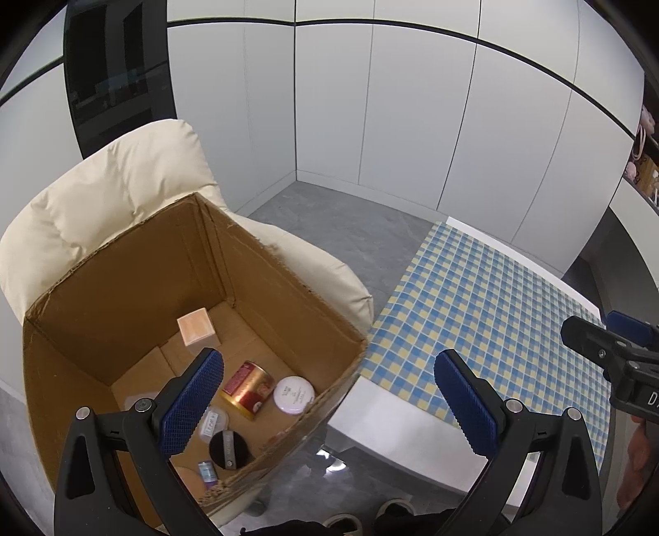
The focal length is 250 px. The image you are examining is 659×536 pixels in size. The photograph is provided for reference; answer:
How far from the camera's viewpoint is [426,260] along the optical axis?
459 mm

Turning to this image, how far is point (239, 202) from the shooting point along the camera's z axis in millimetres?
1186

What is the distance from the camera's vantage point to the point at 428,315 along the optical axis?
377 millimetres

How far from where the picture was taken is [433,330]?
1.181 ft

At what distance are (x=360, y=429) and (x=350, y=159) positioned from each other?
133.1cm

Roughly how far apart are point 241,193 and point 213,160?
27.8 cm

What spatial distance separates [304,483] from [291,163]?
1571 mm

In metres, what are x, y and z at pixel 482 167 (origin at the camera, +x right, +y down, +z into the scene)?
(0.733, -0.528, 0.952)

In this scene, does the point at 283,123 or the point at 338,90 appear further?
the point at 283,123

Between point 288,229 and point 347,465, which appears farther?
point 288,229

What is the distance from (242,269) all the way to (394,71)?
3.770ft

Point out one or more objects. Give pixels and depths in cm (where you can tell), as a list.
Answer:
- black compact (229, 448): 24.5 cm
- cardboard box (288, 285)
- red tin (247, 390): 28.0 cm
- soft cream chair (111, 194)
- white round jar (293, 395): 31.5 cm
- pink carton (197, 332): 32.7 cm

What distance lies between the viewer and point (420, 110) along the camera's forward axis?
0.92 m

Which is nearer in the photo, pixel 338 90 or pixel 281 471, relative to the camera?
pixel 281 471

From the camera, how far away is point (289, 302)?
0.797 ft

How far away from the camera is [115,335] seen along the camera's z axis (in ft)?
0.86

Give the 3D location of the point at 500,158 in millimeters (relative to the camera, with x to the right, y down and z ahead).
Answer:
(800, -556, 871)

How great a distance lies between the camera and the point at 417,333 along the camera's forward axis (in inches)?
13.98
